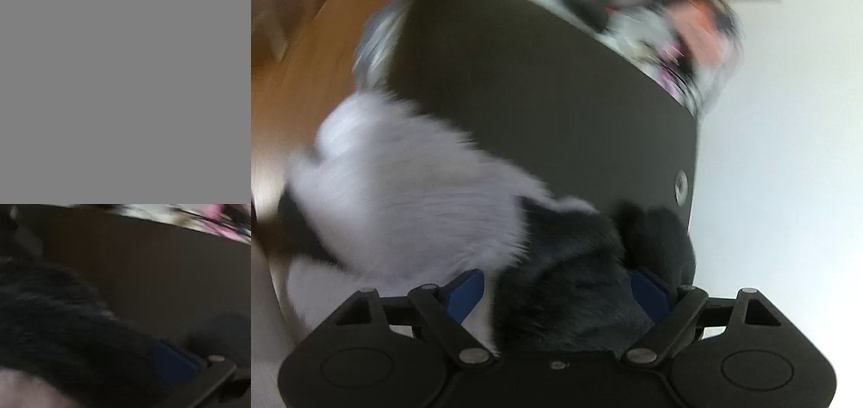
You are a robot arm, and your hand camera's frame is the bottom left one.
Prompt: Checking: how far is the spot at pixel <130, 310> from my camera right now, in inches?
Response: 15.1 inches

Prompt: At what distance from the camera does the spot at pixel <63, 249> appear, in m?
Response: 0.399 metres

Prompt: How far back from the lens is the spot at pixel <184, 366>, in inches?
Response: 4.2 inches

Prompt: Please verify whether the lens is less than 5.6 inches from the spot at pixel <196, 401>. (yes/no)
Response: yes

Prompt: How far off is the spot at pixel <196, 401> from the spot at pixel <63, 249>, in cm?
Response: 36.5 centimetres

